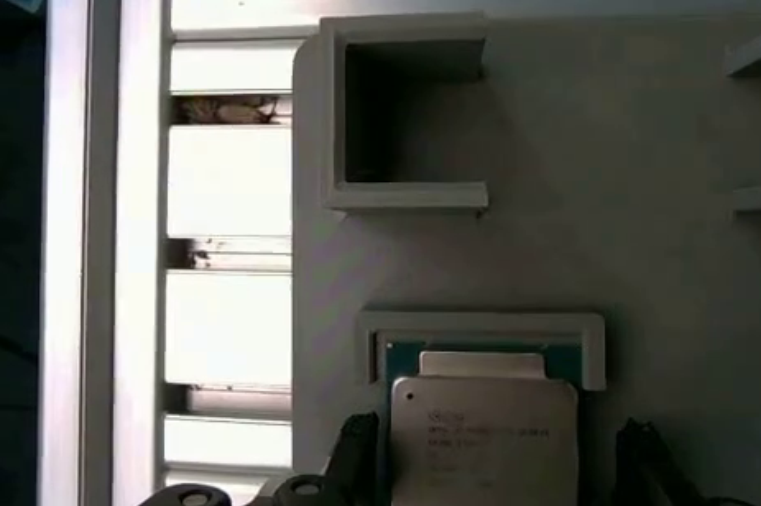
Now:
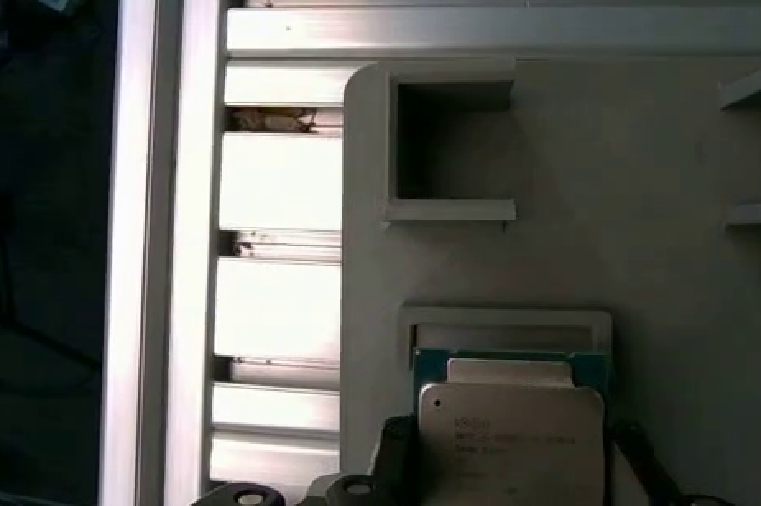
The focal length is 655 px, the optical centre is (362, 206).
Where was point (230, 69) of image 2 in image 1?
[176, 53]
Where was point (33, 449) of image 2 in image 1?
[16, 466]
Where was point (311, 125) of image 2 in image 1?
[272, 115]
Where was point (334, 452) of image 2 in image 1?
hidden
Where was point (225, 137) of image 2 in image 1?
[173, 131]
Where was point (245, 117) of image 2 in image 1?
[195, 108]
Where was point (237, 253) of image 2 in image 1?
[191, 265]
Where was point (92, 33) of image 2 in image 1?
hidden
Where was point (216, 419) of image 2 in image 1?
[169, 456]
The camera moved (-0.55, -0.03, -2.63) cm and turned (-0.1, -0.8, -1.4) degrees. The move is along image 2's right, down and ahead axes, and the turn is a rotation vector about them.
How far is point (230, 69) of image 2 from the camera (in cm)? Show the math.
Same point in image 1: (176, 53)
Lens distortion: small
With the camera's turn undone = (176, 53) rotated by (0.1, 0.8, 1.4) degrees = (190, 48)
Disparity in x = 190 - 230 = -40 px
Pixels from centre = 190 - 362 = -172 px
Depth = (focal length * move right - pixels from centre * move ahead) / disparity = (655 * (-0.55) - (-172) * (-2.63)) / (-40) = (-360.25 - 452.36) / (-40) = -812.61 / (-40) = 20.3 cm
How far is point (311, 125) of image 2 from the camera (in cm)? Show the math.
Same point in image 1: (272, 115)
Lens distortion: small
With the camera's turn undone = (272, 115) rotated by (0.1, 0.8, 1.4) degrees = (284, 112)
Disparity in x = 284 - 311 = -27 px
Pixels from centre = 284 - 362 = -78 px
Depth = (focal length * move right - pixels from centre * move ahead) / disparity = (655 * (-0.55) - (-78) * (-2.63)) / (-27) = (-360.25 - 205.14) / (-27) = -565.39 / (-27) = 20.9 cm
